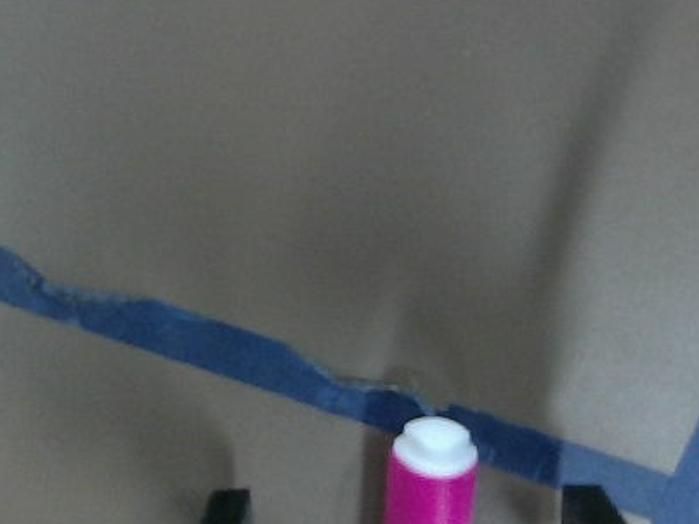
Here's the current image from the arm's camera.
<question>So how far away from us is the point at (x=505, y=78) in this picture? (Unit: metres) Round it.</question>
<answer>0.14 meters from the camera.</answer>
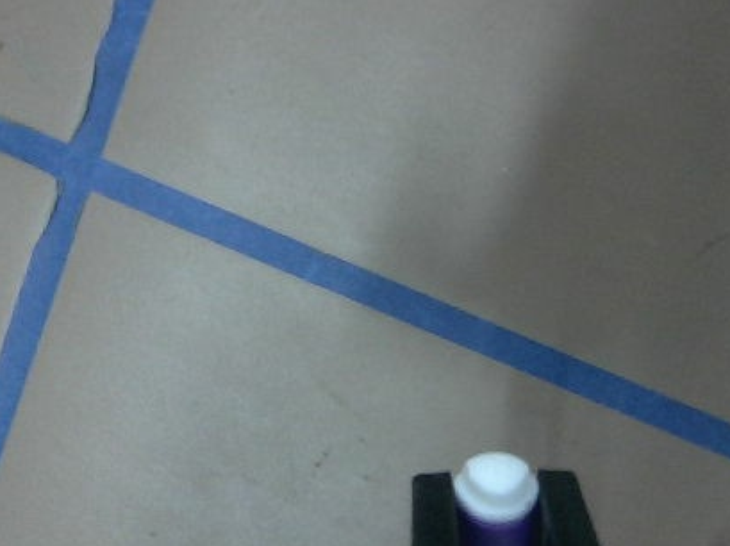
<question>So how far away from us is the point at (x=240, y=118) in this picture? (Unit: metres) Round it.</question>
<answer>0.25 meters from the camera.</answer>
